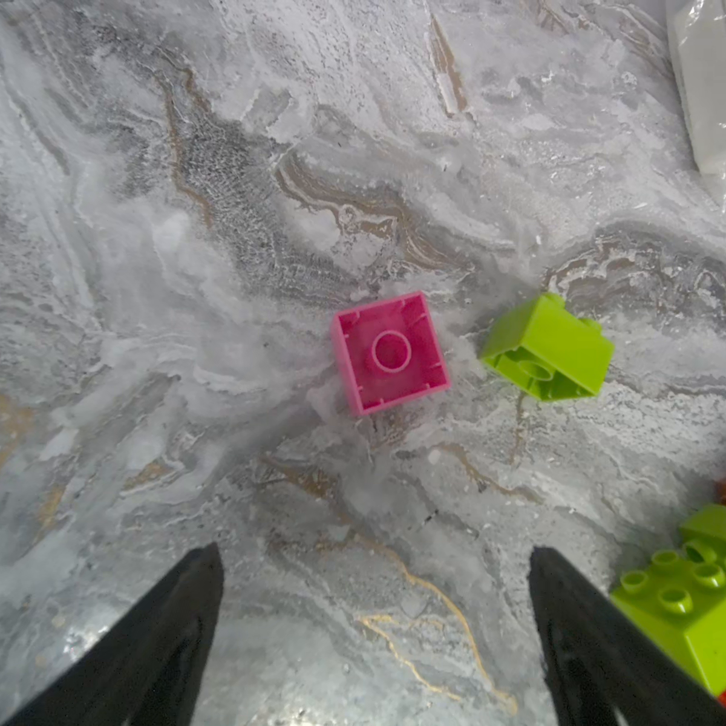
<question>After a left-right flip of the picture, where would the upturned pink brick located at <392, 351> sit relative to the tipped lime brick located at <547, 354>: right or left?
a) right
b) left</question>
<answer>a</answer>
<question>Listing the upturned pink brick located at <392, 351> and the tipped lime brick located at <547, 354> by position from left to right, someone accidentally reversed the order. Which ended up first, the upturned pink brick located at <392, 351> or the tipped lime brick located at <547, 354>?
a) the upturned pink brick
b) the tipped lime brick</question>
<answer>b</answer>
